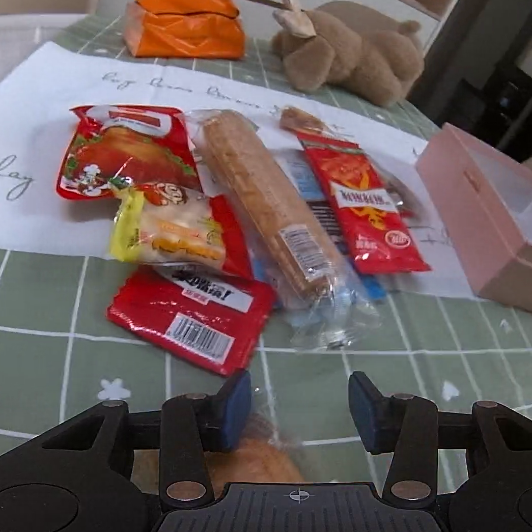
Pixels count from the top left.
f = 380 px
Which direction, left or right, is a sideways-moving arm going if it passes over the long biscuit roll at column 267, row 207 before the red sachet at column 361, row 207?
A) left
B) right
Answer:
B
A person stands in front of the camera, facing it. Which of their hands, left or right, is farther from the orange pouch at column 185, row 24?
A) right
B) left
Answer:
B
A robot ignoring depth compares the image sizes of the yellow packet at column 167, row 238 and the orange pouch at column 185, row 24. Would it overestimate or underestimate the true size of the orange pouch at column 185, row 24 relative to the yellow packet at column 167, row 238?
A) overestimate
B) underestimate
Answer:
B
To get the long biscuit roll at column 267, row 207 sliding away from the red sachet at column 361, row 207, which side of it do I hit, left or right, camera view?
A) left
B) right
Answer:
B
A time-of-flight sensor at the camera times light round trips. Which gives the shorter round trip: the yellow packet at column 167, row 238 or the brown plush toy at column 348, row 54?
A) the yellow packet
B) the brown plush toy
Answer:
A
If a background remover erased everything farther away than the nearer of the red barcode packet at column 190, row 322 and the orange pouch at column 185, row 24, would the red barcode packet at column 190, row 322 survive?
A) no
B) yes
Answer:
B
